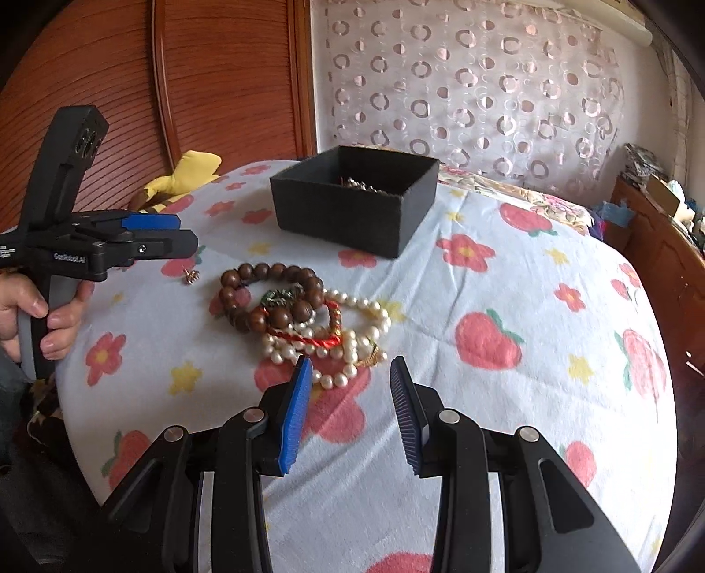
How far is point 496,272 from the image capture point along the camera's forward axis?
0.207 meters

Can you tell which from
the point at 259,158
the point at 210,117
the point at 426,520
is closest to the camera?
the point at 426,520

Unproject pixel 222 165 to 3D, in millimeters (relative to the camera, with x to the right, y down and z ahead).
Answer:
(-498, -512, 882)

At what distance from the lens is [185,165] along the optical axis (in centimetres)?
55.6

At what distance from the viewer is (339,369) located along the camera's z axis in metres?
0.149

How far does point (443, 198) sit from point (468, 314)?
0.193 m

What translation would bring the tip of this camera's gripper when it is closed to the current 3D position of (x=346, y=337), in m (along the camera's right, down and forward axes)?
(-0.003, -0.014, 0.021)

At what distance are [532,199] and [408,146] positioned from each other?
47.27 inches

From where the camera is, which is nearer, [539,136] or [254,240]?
[254,240]

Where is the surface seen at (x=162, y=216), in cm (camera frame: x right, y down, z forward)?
(-18.5, -7.9, 21.1)

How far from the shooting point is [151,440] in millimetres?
111

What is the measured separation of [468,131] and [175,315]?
2.073 meters

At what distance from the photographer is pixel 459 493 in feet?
0.156

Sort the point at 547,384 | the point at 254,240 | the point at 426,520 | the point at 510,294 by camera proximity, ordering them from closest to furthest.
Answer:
1. the point at 426,520
2. the point at 547,384
3. the point at 510,294
4. the point at 254,240

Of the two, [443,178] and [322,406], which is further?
[443,178]

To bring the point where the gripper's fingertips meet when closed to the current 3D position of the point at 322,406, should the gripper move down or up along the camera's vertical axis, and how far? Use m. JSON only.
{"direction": "down", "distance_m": 0.021}

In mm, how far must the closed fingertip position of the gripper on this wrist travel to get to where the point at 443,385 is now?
53

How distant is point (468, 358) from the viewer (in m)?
0.151

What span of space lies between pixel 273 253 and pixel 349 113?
7.121 feet

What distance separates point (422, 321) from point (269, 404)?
4.65 inches

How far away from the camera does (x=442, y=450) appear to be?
68 mm

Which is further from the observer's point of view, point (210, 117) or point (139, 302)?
point (210, 117)

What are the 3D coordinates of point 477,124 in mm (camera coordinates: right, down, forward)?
(895, -1227, 1484)

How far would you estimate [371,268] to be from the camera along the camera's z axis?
21.3 cm

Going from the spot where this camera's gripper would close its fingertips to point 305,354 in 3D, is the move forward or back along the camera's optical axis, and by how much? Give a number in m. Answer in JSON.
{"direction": "forward", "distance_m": 0.026}

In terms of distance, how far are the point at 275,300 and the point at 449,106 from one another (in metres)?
2.043

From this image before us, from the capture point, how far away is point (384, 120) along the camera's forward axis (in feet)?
5.853
